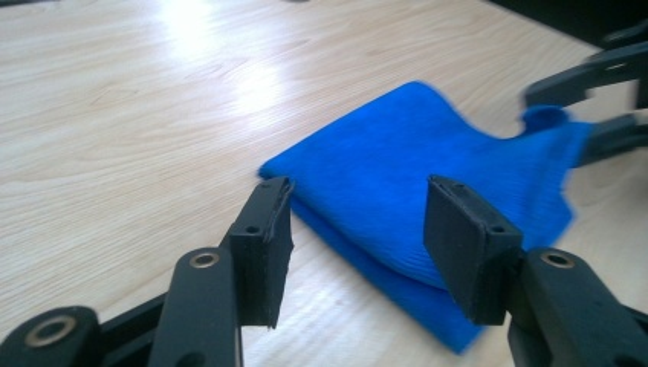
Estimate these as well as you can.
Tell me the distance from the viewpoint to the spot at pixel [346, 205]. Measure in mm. 184 mm.
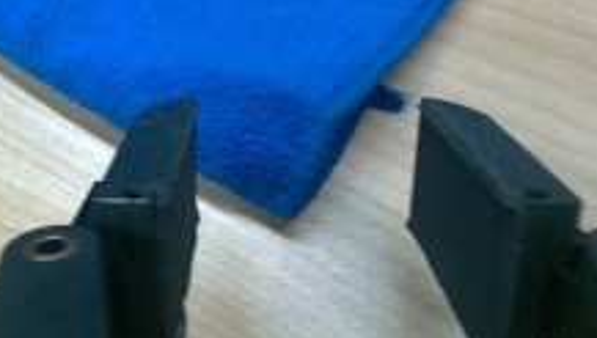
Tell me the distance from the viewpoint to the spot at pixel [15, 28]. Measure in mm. 150 mm.
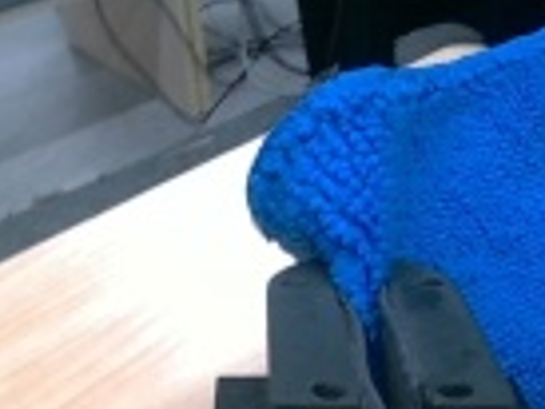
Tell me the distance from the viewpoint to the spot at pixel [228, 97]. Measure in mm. 1921 mm.
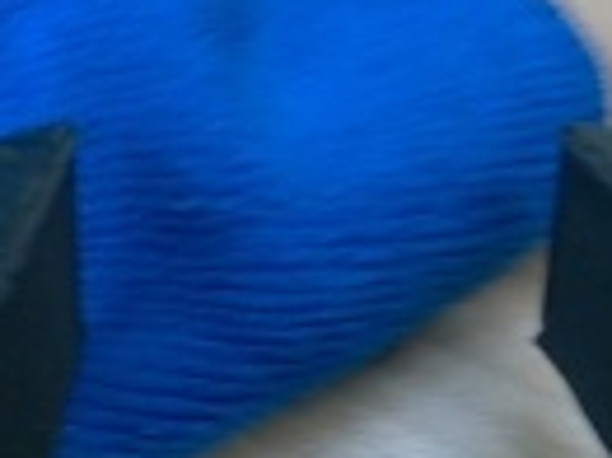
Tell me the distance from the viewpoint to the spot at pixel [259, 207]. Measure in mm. 112 mm.
